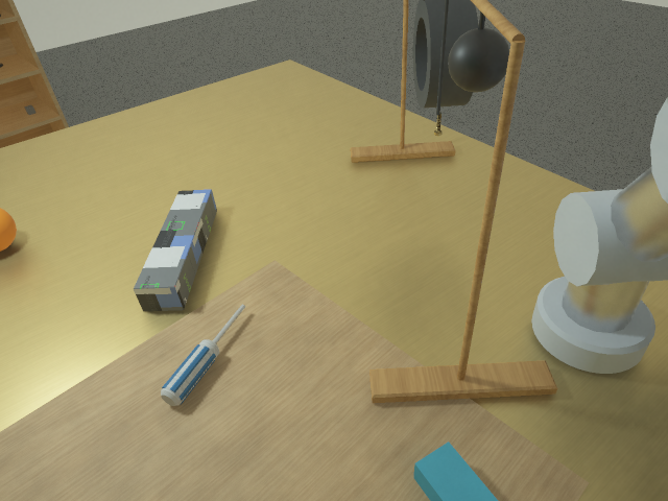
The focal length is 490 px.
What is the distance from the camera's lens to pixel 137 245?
631mm

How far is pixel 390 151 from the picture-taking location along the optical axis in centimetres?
75.3

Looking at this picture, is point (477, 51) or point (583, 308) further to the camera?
point (583, 308)

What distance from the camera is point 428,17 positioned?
48.6cm

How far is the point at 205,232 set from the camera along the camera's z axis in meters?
0.622

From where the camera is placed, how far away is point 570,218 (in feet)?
1.326

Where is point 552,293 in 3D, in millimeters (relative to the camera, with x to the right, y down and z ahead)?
(212, 42, 473)

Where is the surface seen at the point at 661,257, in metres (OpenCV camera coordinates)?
(0.240, 0.005, 0.358)

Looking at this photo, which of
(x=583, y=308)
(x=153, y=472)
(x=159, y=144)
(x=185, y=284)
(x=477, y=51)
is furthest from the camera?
(x=159, y=144)

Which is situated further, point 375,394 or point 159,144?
point 159,144

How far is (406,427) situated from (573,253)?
0.659 feet

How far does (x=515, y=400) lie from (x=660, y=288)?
0.742ft

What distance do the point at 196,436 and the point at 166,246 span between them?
0.234m

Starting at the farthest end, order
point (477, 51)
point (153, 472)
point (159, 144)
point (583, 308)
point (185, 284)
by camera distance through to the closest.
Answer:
point (159, 144)
point (185, 284)
point (583, 308)
point (153, 472)
point (477, 51)

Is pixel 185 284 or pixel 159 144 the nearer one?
pixel 185 284

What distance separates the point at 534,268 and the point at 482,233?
0.260m

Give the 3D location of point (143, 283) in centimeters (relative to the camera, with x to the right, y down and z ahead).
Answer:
(-20.3, 3.5, 52.0)

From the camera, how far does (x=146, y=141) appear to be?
2.830ft

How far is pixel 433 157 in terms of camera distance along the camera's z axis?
75.5 centimetres

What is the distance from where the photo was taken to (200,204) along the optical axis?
24.85 inches

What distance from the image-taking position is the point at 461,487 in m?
0.349

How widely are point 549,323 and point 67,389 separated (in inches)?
17.98

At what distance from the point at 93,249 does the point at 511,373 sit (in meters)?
0.520
